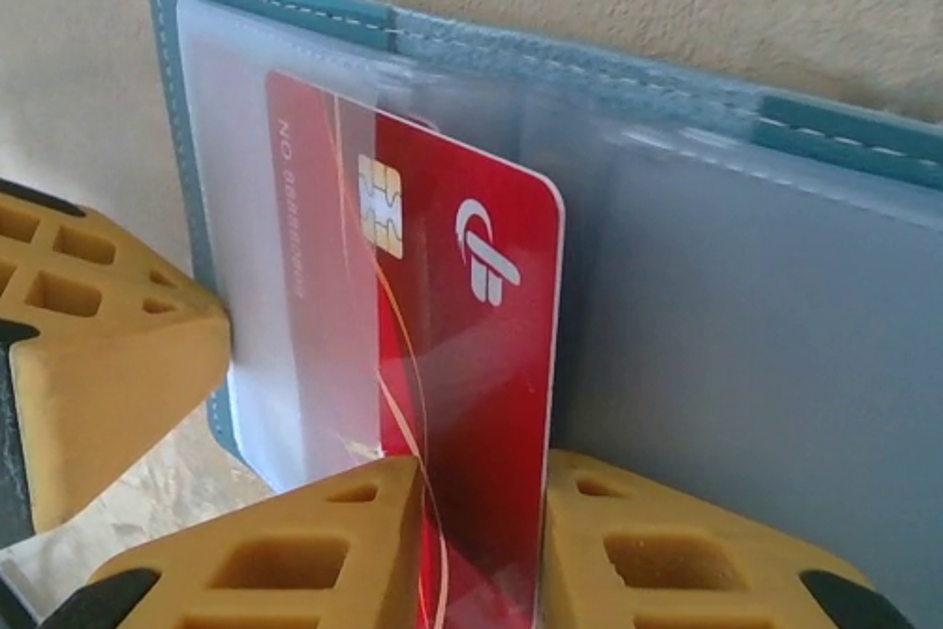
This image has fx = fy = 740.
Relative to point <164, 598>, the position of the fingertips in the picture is higher.
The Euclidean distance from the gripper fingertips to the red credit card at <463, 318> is 2.6 centimetres.
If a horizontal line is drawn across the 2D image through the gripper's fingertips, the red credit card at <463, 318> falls above it.
